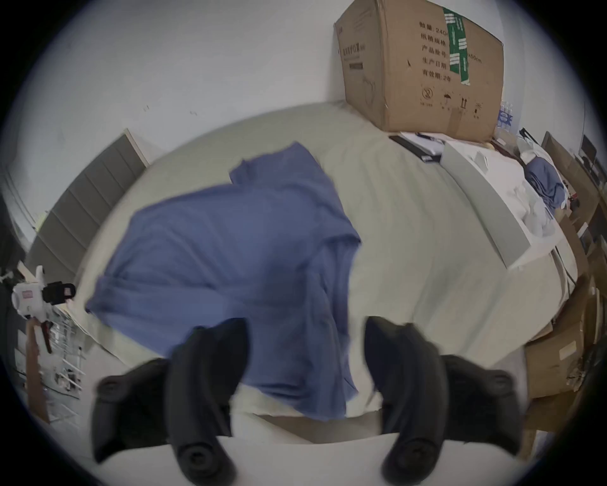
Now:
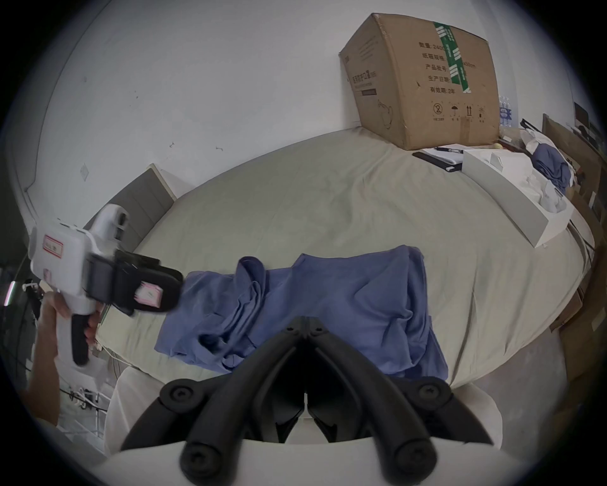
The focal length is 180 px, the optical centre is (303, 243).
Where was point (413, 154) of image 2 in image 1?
[390, 136]
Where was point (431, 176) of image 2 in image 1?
[402, 164]
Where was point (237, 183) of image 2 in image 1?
[202, 152]
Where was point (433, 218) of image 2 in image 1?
[390, 213]
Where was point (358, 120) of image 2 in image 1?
[343, 94]
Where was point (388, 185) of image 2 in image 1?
[349, 167]
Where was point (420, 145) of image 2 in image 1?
[399, 128]
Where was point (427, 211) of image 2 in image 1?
[385, 204]
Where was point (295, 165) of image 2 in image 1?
[262, 135]
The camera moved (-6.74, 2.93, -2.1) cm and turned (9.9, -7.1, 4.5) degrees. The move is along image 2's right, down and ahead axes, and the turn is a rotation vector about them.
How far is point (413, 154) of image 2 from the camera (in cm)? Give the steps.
Same point in image 1: (390, 136)
Lens distortion: too large to triangulate
Depth ≈ 44.8 cm
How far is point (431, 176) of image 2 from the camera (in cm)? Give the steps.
Same point in image 1: (402, 164)
Lens distortion: too large to triangulate
Depth ≈ 34.3 cm
